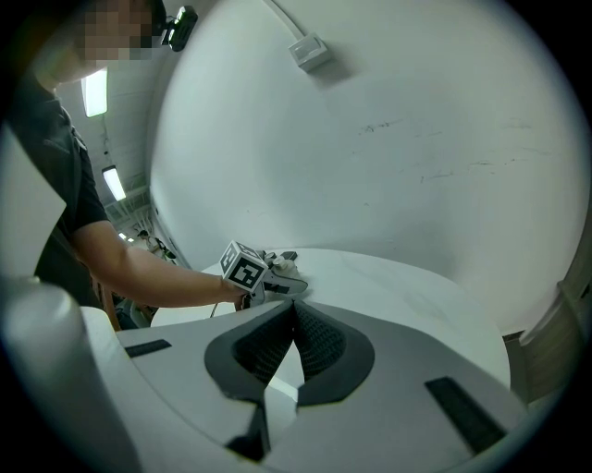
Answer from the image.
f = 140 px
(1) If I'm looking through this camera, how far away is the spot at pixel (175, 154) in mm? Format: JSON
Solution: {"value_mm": 819}
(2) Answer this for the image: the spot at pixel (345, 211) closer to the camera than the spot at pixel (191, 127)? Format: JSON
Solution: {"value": true}
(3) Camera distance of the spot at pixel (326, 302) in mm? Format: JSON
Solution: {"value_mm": 297}
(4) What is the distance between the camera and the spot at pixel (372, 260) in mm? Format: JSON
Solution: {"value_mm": 361}
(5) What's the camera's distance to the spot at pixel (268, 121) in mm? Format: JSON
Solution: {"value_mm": 384}
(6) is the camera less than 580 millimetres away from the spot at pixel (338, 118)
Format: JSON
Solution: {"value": true}
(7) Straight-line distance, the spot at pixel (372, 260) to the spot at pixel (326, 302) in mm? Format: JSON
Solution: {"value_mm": 179}
